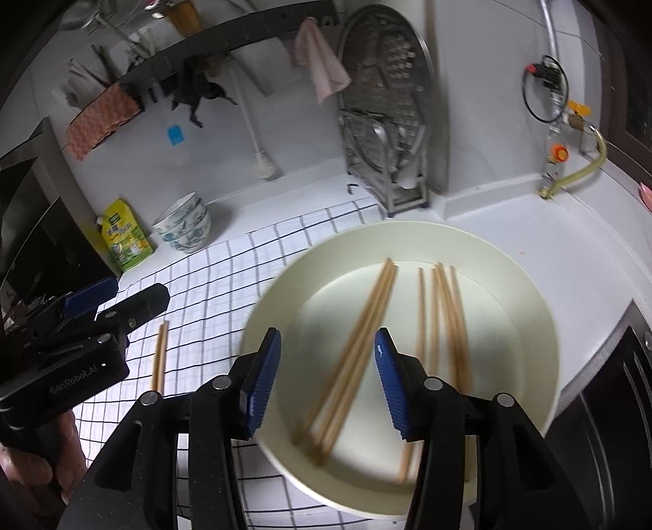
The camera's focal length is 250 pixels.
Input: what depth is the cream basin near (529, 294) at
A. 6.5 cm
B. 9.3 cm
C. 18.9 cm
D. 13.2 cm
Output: C. 18.9 cm
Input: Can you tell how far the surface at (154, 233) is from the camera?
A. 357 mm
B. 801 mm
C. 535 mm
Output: C. 535 mm
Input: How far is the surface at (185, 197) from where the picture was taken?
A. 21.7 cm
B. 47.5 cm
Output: B. 47.5 cm
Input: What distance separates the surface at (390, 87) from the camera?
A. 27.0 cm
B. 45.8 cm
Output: A. 27.0 cm
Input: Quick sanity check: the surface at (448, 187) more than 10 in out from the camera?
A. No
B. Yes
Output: B. Yes
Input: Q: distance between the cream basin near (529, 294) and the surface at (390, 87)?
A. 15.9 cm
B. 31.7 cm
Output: B. 31.7 cm
